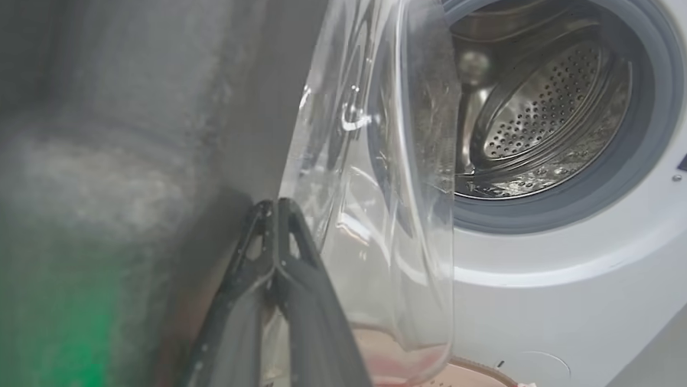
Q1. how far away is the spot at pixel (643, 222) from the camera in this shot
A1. Around 21.0 inches.

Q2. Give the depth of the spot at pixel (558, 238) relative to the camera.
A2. Roughly 22.3 inches.

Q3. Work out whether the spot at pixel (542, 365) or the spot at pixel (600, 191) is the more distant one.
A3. Probably the spot at pixel (542, 365).

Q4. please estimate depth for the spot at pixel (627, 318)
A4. Depth: 23.1 inches.

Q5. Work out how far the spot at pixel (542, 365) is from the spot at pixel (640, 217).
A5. It's about 11.3 inches.

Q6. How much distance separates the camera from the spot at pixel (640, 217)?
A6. 21.0 inches, roughly.

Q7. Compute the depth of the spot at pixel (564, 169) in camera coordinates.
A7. Around 22.2 inches.

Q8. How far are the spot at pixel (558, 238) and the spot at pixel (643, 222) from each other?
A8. It comes to 3.9 inches.

